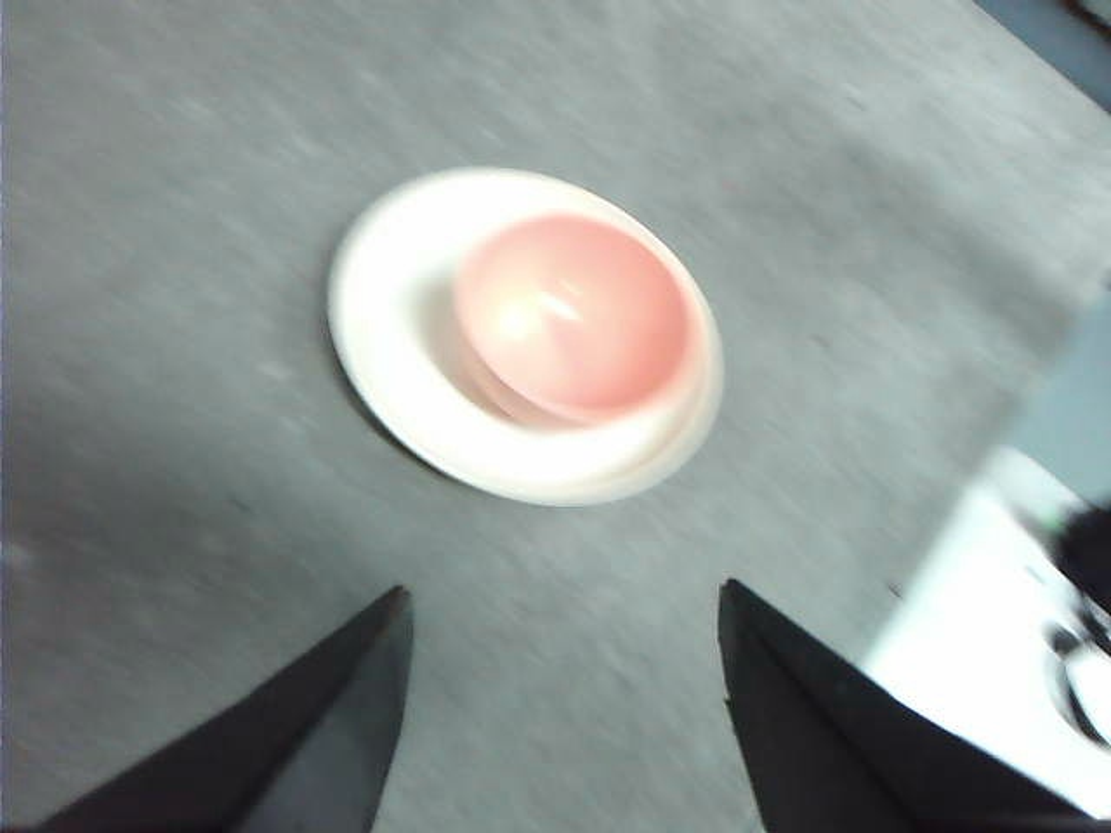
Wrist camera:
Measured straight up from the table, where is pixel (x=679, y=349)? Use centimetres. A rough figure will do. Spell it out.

five centimetres

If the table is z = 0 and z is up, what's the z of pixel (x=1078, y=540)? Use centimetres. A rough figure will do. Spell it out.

two centimetres

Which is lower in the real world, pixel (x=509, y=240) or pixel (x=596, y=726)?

pixel (x=596, y=726)

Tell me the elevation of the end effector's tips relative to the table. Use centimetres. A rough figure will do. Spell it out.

twenty-two centimetres

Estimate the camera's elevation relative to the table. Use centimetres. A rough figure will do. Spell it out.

thirty-four centimetres

